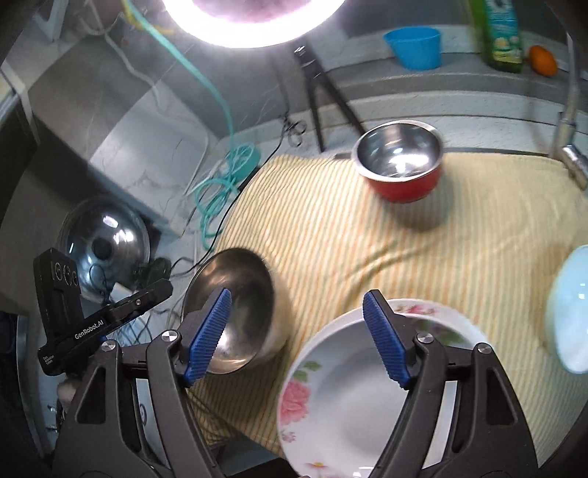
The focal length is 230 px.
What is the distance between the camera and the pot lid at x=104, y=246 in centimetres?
approx. 45.8cm
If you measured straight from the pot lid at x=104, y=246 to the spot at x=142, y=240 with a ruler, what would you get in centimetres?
approx. 13.0cm
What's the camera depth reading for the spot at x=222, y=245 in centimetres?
approx. 37.5cm
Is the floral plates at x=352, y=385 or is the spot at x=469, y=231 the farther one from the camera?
the spot at x=469, y=231
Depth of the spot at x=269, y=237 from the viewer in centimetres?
approx. 33.2cm
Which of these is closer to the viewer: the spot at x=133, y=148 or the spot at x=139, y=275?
the spot at x=133, y=148
